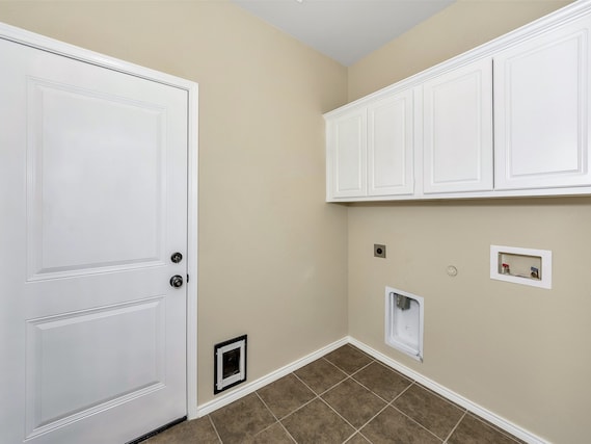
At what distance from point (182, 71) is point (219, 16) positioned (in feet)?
1.66

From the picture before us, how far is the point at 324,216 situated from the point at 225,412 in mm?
1634

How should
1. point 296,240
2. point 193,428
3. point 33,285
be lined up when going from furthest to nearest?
1. point 296,240
2. point 193,428
3. point 33,285

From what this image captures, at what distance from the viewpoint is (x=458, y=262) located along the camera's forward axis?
175cm

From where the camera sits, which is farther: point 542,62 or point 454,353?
point 454,353

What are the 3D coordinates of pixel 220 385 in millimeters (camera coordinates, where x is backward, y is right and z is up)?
(-1708, -510, -1109)

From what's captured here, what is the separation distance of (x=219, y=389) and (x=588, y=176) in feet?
7.48

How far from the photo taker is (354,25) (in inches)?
76.9

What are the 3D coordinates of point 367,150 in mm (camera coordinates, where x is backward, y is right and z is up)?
(-1953, 550, 553)

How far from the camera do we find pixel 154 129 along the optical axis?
143cm

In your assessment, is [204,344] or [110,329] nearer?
[110,329]

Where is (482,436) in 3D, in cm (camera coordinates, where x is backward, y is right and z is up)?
(-150, 110, -125)

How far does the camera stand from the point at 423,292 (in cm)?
195

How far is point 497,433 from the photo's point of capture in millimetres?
1524

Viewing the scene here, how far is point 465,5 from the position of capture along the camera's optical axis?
1.70 metres

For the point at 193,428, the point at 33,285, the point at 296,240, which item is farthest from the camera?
the point at 296,240

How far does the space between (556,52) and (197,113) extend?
1835 mm

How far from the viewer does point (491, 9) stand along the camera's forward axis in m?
1.59

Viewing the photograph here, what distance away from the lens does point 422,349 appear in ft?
6.39

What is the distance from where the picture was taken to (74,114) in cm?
121

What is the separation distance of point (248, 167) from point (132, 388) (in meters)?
1.51

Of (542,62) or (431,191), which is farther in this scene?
(431,191)

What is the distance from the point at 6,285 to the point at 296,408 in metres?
1.72
